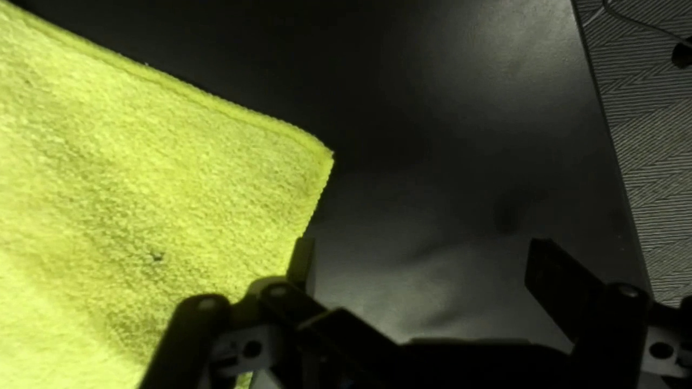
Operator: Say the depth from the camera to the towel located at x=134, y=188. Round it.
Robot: About 18 centimetres.
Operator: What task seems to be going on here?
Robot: Possibly handling or folding a cloth
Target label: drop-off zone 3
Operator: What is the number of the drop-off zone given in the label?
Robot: The drop-off zone number is 3.
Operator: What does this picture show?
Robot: A robot gripper is over a dark surface with a yellow cloth lying on it.
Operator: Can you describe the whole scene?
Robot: A fuzzy yellow cloth covers the left side of a smooth black surface, with one corner pointing toward the middle. Dark gripper fingers reach in from the bottom edge. Beyond the surface on the right is a grey patterned floor with a thin cable at the top.
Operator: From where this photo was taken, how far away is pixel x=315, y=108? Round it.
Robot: About 17 centimetres.
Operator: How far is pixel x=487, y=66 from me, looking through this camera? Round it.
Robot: About 17 centimetres.
